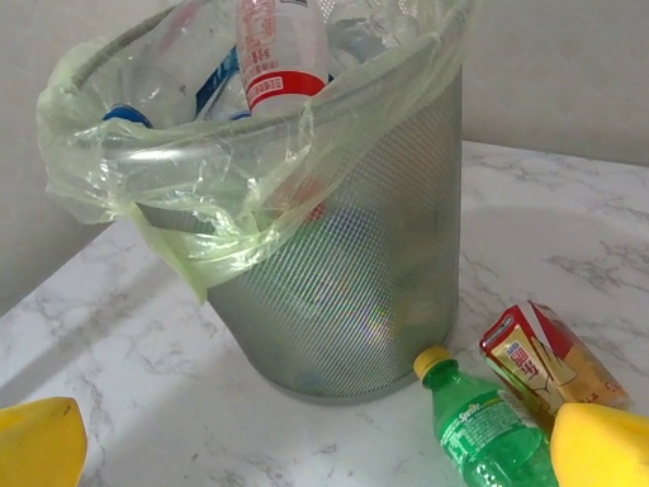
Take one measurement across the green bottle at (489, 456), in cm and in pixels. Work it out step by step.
True size ≈ 5.7 cm
Edges: (462, 474), (537, 426)
Size in the image = sqrt((537 - 462)^2 + (474 - 426)^2) = 89 px
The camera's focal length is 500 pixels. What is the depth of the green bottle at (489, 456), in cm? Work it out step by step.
Distance = focal length * true size / size in the image = 500 * 5.7 / 89 = 32.0 cm
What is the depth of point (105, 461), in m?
0.436
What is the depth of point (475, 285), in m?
0.479
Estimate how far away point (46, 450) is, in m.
0.082
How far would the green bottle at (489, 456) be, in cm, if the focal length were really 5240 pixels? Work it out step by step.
Distance = focal length * true size / size in the image = 5240 * 5.7 / 89 = 335.6 cm
